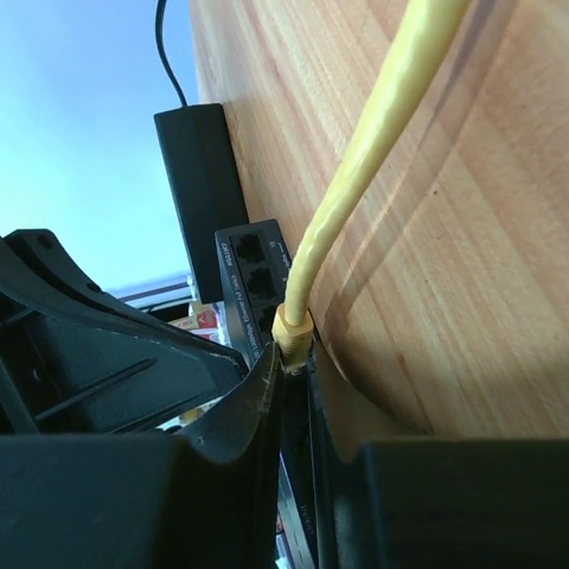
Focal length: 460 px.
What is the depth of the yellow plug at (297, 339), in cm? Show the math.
True size ≈ 1.2 cm
Opposite edges: (272, 336), (311, 342)
Size in the image = √((311 - 272)² + (342 - 336)²) = 39 px
Distance from the camera = focal length × true size / size in the image = 460 × 1.2 / 39 = 14.2 cm
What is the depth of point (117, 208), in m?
0.52
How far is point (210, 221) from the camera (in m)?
0.25
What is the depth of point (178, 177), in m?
0.24
